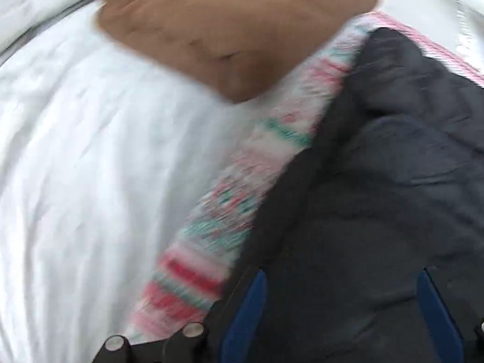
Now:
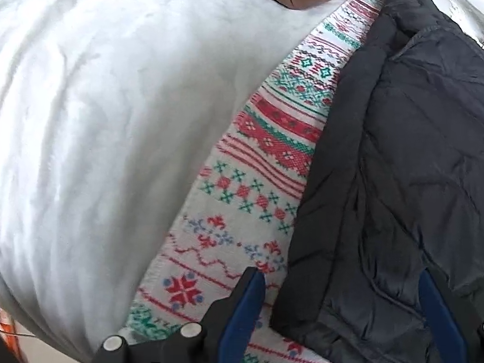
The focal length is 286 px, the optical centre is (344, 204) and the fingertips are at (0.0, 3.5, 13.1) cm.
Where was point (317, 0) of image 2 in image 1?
[256, 90]
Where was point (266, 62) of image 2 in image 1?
[186, 201]
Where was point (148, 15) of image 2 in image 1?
[86, 150]
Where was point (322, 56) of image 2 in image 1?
[249, 179]
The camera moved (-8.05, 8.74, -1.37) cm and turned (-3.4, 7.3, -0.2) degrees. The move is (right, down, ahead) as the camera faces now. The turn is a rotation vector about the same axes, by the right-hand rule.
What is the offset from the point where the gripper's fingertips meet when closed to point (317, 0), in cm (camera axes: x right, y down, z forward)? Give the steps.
Same point in image 1: (256, 90)
Lens distortion: noticeable, but triangulation still works here
Without the rotation = (256, 90) rotated by (3.4, -7.3, 0.2) degrees = (212, 63)
Disparity in x = 212 − 317 = -105 px
Pixels from centre = 212 − 344 = -132 px
Depth = (focal length × move right − pixels from centre × move ahead) / disparity = (286 × (-8.05) − (-132) × (-1.37)) / (-105) = (-2302.3 − 180.84) / (-105) = -2483.14 / (-105) = 23.6 cm
Right of the camera ≈ -2.8 cm
Down from the camera ≈ -20.9 cm
Offset = (right, down, depth) − fingertips = (-2.8, -20.9, 23.6) − (0.0, 3.5, 13.1) = (-2.8, -24.4, 10.5) cm
Would the fingertips close on that exact spot? no
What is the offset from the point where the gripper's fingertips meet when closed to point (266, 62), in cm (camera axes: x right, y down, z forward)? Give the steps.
Same point in image 1: (186, 201)
Lens distortion: too large to triangulate
Estimated depth ≈ 18.1 cm
Right of the camera ≈ -5.6 cm
Down from the camera ≈ -10.2 cm
Offset = (right, down, depth) − fingertips = (-5.6, -10.2, 18.1) − (0.0, 3.5, 13.1) = (-5.6, -13.7, 5.0) cm
Would the fingertips close on that exact spot? no
